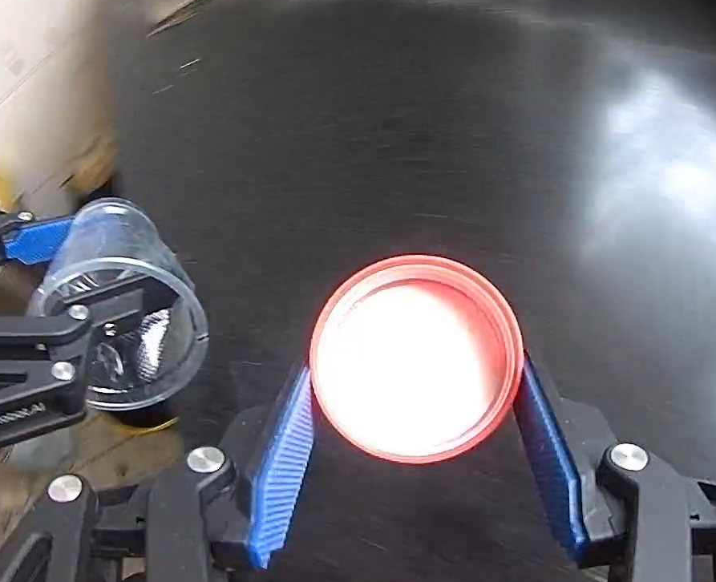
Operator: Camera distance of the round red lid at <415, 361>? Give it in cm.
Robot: 12.1 centimeters
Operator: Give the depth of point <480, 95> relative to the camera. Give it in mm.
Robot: 282 millimeters
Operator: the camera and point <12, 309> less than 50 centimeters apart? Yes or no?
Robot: No
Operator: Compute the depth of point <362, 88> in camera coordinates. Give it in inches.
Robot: 12.3 inches
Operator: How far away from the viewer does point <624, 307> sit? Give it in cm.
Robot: 21.0 centimeters
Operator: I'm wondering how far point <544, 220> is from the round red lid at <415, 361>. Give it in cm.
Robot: 15.3 centimeters
